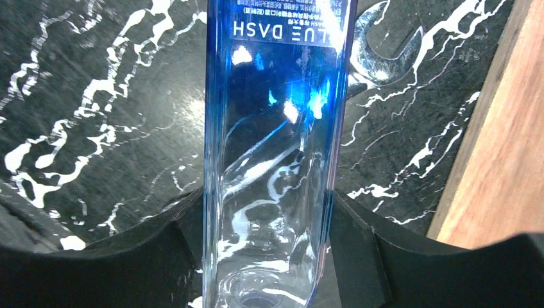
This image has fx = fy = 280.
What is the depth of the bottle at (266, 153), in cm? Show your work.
Physical span ≈ 5.6 cm
Edges: (205, 152), (337, 155)
Span in pixels = √((337 − 205)² + (155 − 152)²) = 132 px
Distance from the camera = focal length × physical span / span in pixels = 280 × 5.6 / 132 = 11.9 cm
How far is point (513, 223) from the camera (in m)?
0.205
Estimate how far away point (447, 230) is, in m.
0.207
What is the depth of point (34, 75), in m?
0.178
